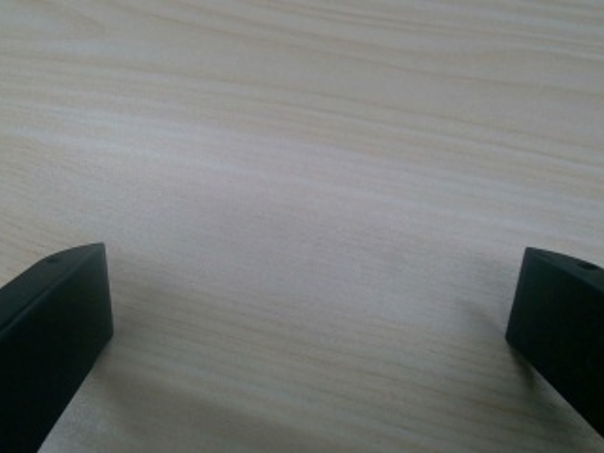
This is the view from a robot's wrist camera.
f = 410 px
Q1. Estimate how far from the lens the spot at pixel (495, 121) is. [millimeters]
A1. 132 millimeters

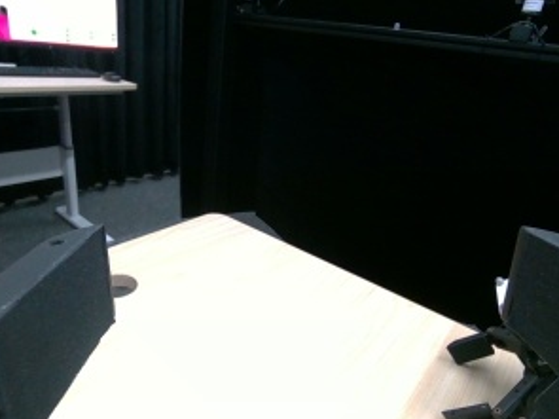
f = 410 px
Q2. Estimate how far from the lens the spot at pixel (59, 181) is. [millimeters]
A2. 2365 millimeters

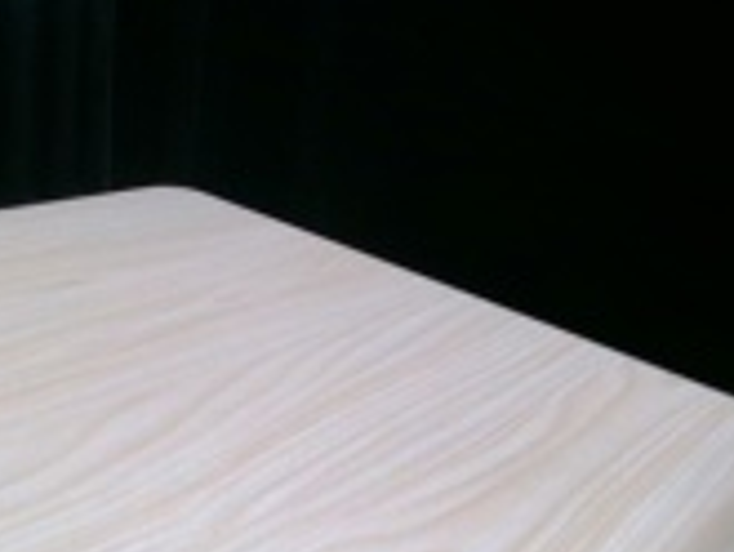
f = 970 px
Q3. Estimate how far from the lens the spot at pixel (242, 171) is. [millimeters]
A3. 1760 millimeters

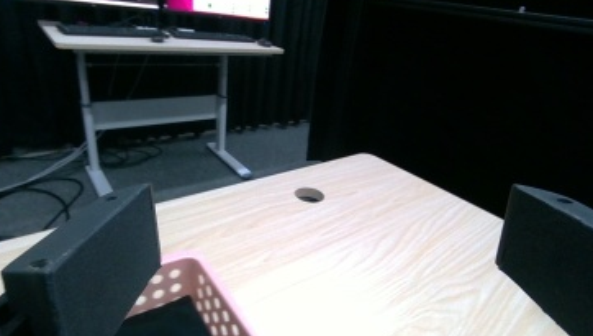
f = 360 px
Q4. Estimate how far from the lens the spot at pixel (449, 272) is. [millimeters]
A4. 461 millimeters

